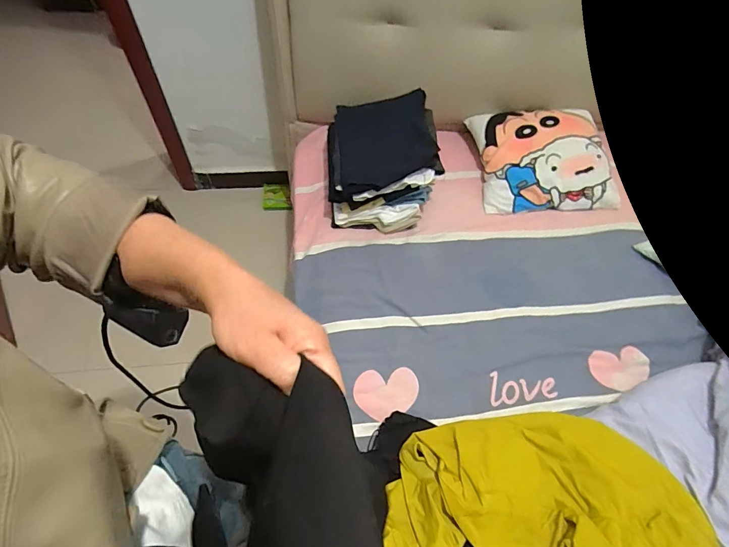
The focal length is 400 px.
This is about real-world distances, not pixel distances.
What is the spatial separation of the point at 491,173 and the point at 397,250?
0.41m

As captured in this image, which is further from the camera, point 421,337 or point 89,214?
point 421,337

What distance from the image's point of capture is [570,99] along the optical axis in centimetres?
164.4

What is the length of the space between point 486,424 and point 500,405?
0.10 m

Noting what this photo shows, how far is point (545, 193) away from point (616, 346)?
0.48 meters

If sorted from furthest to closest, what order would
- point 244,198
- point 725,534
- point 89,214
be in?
point 244,198, point 725,534, point 89,214

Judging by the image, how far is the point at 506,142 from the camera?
3.953 feet

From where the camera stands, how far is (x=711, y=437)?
0.74 metres

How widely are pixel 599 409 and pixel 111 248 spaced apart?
928mm

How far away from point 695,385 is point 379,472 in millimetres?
662

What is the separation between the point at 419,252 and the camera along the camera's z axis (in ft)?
3.53

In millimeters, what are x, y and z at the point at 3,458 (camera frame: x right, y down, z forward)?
(-162, 83, 178)

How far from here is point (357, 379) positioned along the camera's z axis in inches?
34.59

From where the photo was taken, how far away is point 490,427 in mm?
788

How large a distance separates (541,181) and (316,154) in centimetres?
71.0

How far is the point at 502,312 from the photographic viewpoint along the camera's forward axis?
3.287 ft

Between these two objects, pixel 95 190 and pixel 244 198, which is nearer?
pixel 95 190

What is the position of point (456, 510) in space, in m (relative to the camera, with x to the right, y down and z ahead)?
(0.152, 0.391, 0.651)

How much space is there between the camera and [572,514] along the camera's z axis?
650mm

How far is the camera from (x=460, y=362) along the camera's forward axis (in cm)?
91.7

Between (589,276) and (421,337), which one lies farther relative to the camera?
(589,276)

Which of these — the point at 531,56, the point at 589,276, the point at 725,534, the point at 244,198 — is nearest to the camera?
the point at 725,534

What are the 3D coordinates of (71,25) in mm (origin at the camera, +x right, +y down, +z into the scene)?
(-1559, -1320, 2105)
